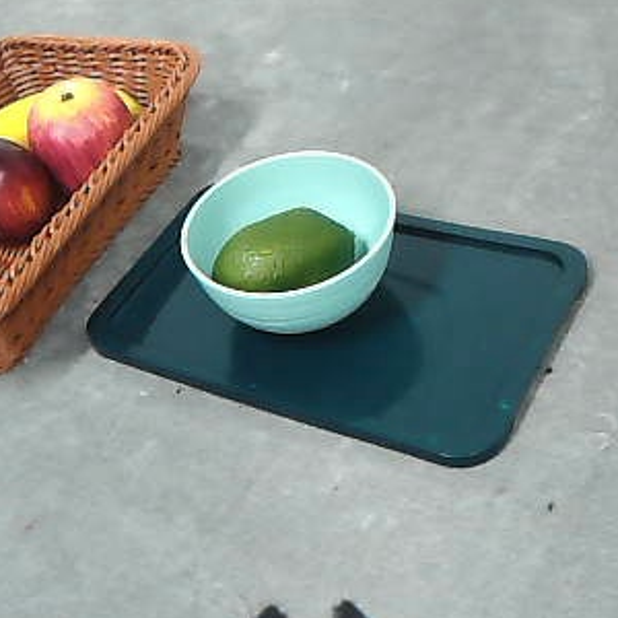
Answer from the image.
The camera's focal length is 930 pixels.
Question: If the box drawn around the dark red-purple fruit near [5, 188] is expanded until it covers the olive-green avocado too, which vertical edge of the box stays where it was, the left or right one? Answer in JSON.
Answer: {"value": "left"}

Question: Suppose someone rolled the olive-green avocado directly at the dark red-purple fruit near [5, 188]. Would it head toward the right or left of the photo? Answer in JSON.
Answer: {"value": "left"}

